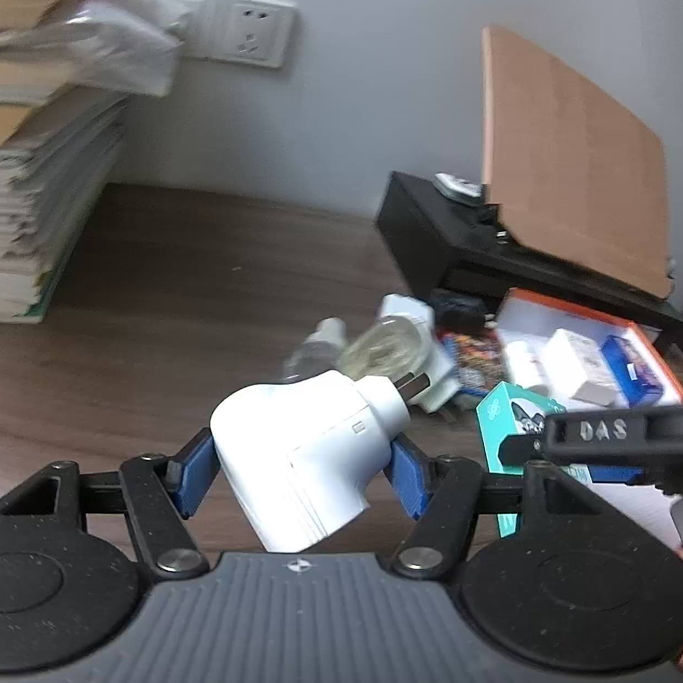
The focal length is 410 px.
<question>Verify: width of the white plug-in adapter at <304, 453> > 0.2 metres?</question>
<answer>No</answer>
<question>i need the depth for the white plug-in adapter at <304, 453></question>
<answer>0.119 metres</answer>
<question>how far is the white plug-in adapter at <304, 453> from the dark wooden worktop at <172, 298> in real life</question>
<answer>0.229 metres</answer>
